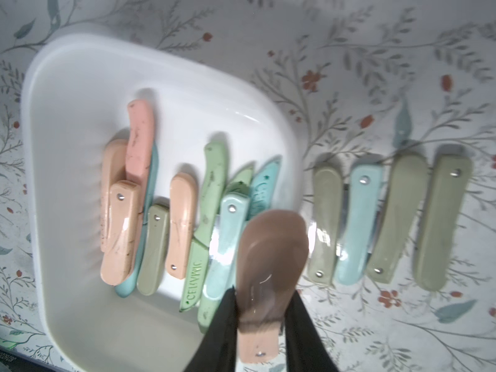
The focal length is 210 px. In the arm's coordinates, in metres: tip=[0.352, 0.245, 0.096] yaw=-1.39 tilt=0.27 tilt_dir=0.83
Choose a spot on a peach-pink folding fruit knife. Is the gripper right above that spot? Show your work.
Peach-pink folding fruit knife: pixel (270, 267)
Going straight down, the gripper lands at: (265, 301)
Error right in the image ≈ 0.004 m
Error up in the image ≈ 0.028 m
Image right, in the arm's axes = (cos(yaw), sin(yaw)) = (cos(-1.39), sin(-1.39)) = (0.180, -0.984)
Image up, in the arm's axes = (-sin(yaw), cos(yaw)) = (0.984, 0.180)
Move = error right × image right + error up × image up = 0.004 × (0.180, -0.984) + 0.028 × (0.984, 0.180) = (0.028, 0.001) m
New position = tip + move = (0.352, 0.245) + (0.028, 0.001) = (0.380, 0.246) m
Length of the move = √(0.028² + 0.001²) = 0.028 m
Lined up (within 0.02 m)? 0.028 ≥ 0.02, so no
